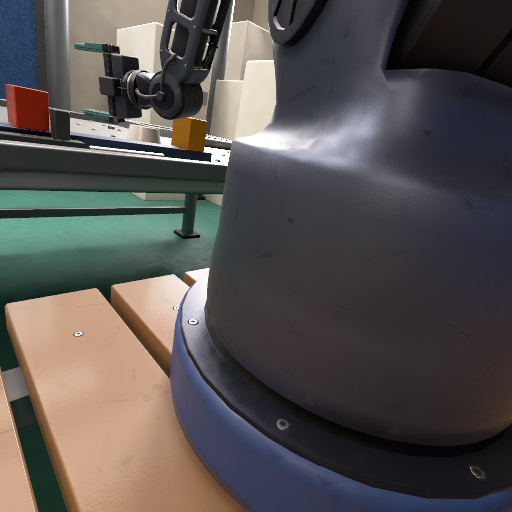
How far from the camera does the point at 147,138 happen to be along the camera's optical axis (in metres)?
1.12

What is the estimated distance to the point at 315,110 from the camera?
115 mm

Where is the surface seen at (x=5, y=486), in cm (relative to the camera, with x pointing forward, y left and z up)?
(11.7, 9.3, -8.5)

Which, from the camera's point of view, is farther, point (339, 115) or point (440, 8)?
point (339, 115)

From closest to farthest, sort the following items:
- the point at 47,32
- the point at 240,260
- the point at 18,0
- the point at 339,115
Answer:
the point at 339,115, the point at 240,260, the point at 18,0, the point at 47,32

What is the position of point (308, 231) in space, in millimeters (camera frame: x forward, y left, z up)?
(100, -17, 8)

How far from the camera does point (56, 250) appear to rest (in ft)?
7.11

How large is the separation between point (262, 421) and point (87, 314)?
0.529 ft

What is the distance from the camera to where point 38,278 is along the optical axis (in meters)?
1.80

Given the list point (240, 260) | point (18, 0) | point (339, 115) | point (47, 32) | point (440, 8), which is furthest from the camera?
point (47, 32)

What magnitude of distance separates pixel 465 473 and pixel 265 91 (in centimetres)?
306.1

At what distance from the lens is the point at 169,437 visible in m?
0.15

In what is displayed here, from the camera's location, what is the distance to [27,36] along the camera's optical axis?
3.05 m

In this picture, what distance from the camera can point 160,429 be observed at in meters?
0.15

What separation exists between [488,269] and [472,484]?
0.08m

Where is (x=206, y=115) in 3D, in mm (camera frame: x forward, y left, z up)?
(4184, 657, 1866)

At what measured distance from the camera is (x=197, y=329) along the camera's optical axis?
0.519ft

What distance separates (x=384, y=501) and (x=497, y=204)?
0.10 meters

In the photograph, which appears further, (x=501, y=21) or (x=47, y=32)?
(x=47, y=32)

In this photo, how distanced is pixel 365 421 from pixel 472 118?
0.10m

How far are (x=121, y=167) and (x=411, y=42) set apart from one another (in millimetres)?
580

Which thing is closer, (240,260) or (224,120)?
(240,260)

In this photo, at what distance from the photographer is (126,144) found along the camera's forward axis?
2.698ft
